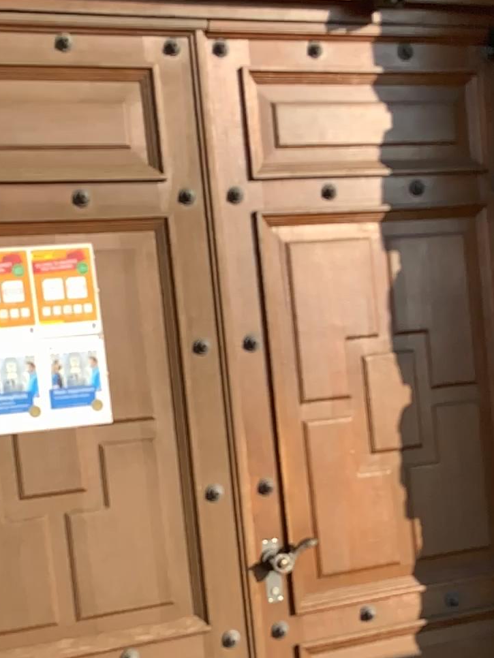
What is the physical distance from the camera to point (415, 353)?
407cm

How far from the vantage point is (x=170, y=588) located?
144 inches

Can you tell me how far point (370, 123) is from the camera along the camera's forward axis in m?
4.04

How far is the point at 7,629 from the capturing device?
3459 millimetres

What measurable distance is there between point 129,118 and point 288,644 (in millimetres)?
1923

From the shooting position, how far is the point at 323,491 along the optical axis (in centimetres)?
390

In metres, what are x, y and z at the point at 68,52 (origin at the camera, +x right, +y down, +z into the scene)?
(-0.59, -0.91, 3.67)

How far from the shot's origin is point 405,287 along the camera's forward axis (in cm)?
407

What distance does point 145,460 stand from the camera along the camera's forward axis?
3.67 meters

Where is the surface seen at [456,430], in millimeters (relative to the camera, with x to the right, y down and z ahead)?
(807, 389, 4124)

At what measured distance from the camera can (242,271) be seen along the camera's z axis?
12.6 ft

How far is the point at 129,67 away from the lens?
374 cm

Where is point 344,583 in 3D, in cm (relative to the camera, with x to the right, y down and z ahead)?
(36, 93, 390)
